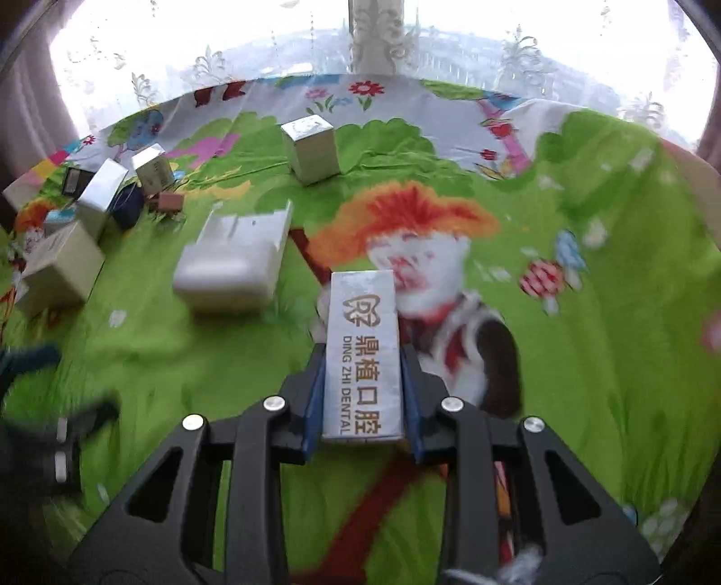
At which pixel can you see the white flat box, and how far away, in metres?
(230,265), 0.132 metres

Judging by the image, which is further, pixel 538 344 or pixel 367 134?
pixel 367 134

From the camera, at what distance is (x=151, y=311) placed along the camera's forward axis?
0.474 ft

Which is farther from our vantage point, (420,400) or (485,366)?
(485,366)

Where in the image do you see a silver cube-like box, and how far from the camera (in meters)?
(312,149), 0.193 meters

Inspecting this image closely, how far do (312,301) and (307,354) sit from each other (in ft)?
0.101

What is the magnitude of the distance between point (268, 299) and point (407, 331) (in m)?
0.073

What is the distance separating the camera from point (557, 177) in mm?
164

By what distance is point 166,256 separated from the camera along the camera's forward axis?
0.574 feet

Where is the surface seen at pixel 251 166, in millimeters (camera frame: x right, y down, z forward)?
(-110, -113, 240)

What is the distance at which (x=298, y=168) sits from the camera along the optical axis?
0.204 metres

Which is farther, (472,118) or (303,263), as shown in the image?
(472,118)

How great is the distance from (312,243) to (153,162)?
0.221 metres

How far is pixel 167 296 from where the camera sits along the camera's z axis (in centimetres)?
15.2

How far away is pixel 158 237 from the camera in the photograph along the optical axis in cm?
18.9

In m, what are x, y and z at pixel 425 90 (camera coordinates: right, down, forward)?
(0.076, -0.235, 0.277)

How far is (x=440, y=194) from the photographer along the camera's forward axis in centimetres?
20.0

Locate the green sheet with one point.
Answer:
(608, 359)

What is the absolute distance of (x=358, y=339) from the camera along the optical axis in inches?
4.43

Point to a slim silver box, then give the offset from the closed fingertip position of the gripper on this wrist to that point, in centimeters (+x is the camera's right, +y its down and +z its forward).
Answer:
[363,353], offset (-0.1, -0.8, -2.1)

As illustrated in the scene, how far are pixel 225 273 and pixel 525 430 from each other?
0.144 m
